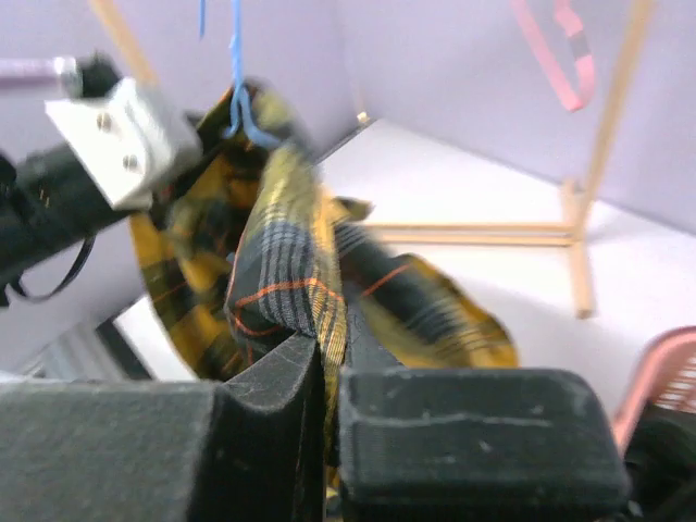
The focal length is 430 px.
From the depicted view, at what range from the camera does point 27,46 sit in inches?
21.49

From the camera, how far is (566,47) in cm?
60.4

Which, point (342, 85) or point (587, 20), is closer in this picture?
point (587, 20)

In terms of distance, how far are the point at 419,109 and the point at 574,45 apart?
35.6cm

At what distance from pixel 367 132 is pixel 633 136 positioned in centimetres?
54.1

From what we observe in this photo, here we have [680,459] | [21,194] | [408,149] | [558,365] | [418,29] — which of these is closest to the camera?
[21,194]

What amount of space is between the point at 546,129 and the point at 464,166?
6.71 inches

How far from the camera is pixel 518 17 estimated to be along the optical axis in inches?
24.42

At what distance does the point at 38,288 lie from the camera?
692mm

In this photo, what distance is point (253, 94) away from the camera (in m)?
0.283

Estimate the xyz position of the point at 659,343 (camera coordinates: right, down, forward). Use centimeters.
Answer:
(27.4, 7.7, 38.2)

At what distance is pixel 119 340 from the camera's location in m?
0.730

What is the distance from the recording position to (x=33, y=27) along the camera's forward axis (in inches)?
21.36

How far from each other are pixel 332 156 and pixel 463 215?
34.8cm

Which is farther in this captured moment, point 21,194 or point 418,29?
point 418,29

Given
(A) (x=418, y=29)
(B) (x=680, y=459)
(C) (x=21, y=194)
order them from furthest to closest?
(A) (x=418, y=29) → (B) (x=680, y=459) → (C) (x=21, y=194)

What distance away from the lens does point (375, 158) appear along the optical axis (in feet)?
3.009

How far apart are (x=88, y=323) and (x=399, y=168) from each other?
66.0 centimetres

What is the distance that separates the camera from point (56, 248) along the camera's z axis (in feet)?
0.828

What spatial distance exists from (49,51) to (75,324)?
0.455m

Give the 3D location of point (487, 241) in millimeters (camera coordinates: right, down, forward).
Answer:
(215, -26, 699)

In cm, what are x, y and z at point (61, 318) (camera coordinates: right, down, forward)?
(-51.7, 10.6, 74.3)

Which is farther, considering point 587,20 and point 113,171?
point 587,20
